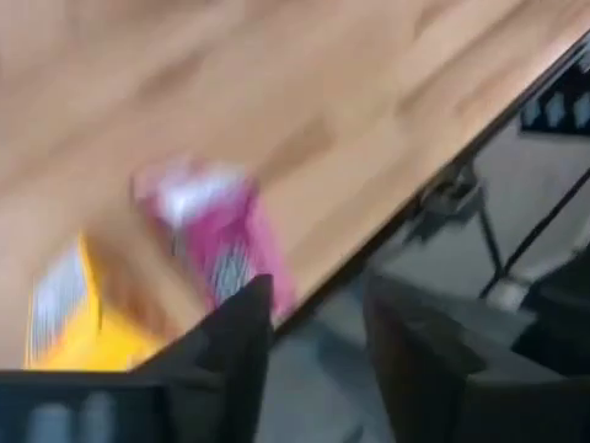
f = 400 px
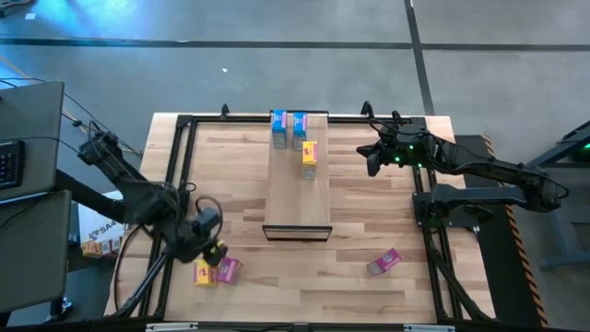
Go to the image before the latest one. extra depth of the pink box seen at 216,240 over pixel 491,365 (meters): 0.117
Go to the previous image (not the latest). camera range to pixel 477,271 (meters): 2.004
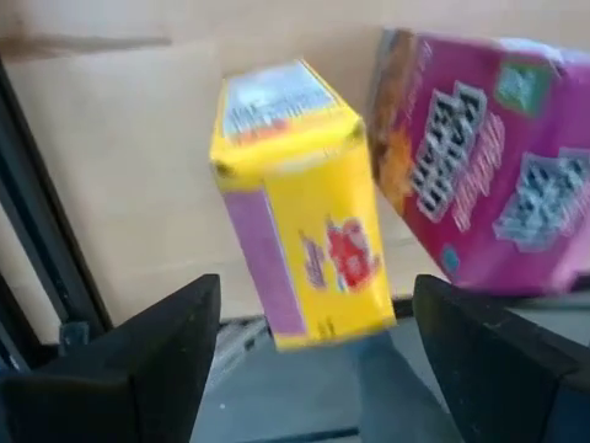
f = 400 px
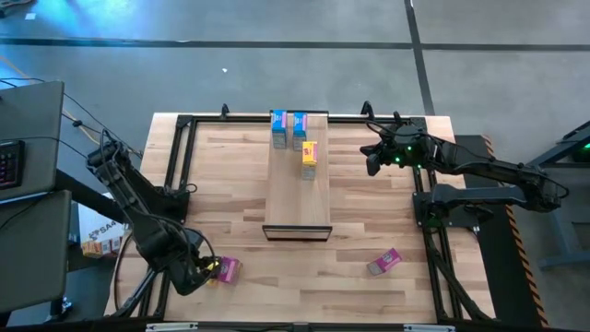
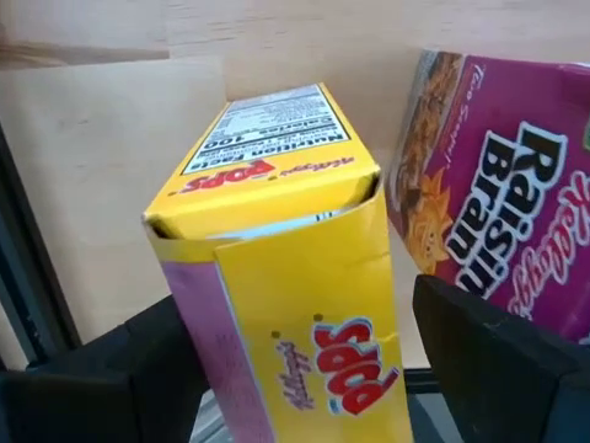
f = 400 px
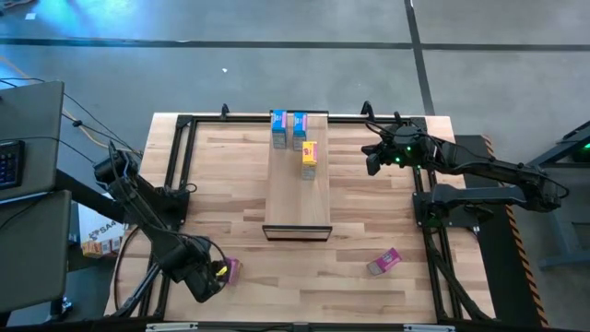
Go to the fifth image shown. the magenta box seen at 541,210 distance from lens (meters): 0.089
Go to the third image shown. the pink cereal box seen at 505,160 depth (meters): 0.116
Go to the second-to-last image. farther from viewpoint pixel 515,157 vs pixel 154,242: pixel 515,157
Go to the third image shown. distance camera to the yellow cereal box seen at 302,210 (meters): 0.110
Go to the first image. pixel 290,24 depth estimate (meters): 0.302
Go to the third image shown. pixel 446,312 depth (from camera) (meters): 0.089
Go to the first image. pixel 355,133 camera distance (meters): 0.360
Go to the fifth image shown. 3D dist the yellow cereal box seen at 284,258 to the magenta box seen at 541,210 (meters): 0.062
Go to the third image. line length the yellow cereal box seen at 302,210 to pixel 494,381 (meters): 0.060
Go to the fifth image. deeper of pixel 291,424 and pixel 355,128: pixel 355,128
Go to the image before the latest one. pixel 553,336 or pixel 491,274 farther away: pixel 491,274
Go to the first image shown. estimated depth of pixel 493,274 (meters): 2.087
